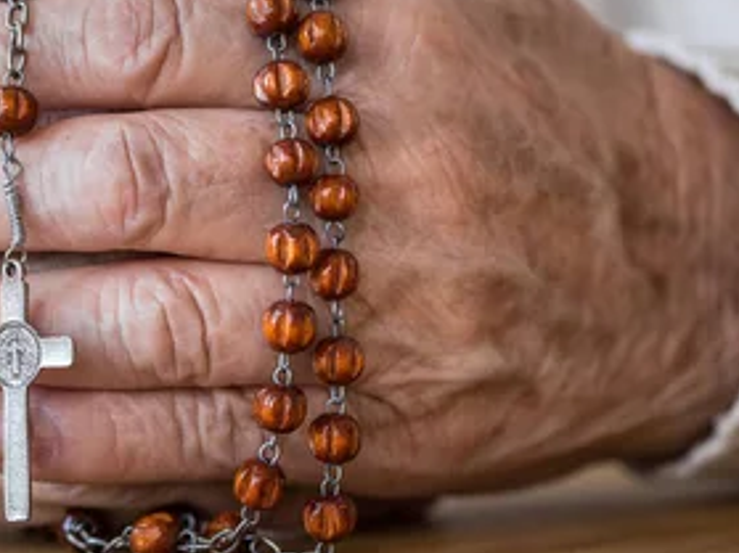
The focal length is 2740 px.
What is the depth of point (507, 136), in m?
0.45
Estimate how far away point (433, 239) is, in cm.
43.5
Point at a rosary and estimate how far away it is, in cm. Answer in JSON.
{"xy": [290, 242], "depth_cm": 42.0}
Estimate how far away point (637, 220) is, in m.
0.47
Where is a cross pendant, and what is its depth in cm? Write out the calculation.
Position in the image: (14, 382)
Edges: (14, 273), (14, 519)
Size in pixels = 519 - 273 = 246 px
Physical size ≈ 3.8 cm
Distance = focal length × physical size / size in pixels = 2740 × 3.8 / 246 = 42.3 cm
